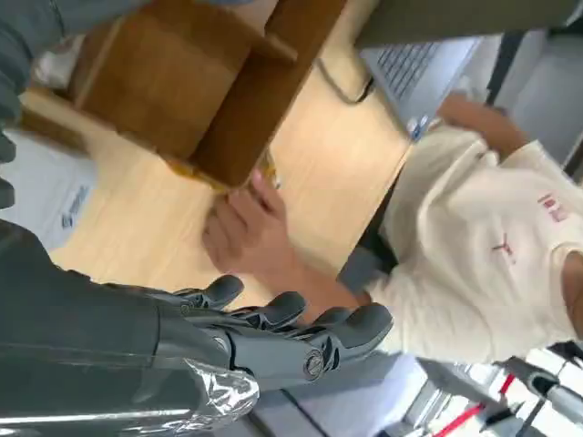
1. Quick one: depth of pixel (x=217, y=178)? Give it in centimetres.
~27.4 cm.
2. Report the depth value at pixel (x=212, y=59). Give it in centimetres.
~28.2 cm.
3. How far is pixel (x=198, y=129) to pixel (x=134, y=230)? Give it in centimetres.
~14.8 cm.
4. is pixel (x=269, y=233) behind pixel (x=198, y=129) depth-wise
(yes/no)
Yes.
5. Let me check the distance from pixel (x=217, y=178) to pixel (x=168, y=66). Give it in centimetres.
~8.5 cm.
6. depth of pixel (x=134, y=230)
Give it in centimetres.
~38.5 cm.
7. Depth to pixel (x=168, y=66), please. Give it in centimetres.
~27.0 cm.
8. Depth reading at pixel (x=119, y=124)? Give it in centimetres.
~26.8 cm.
